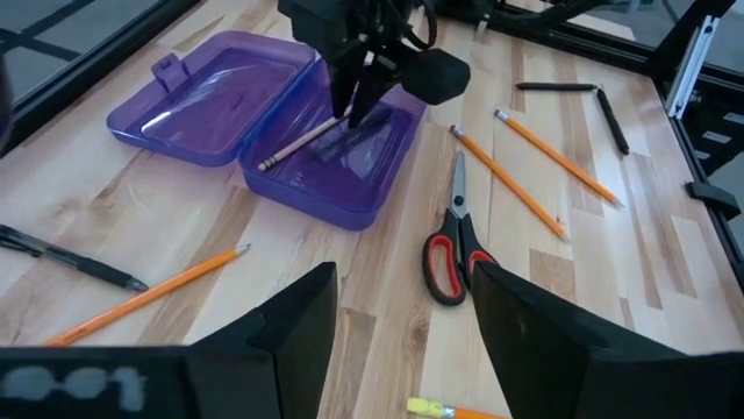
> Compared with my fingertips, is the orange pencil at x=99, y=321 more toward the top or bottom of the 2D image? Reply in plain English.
The orange pencil at x=99, y=321 is nearer the bottom of the 2D image than the fingertips.
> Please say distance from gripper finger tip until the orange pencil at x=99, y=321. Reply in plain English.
Looks like 261mm.
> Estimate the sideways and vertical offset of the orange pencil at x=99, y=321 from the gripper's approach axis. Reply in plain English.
It's 204mm to the left and 106mm down in the gripper's frame.
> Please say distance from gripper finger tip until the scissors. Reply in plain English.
Looks like 263mm.
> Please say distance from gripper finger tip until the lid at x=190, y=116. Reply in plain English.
Looks like 377mm.
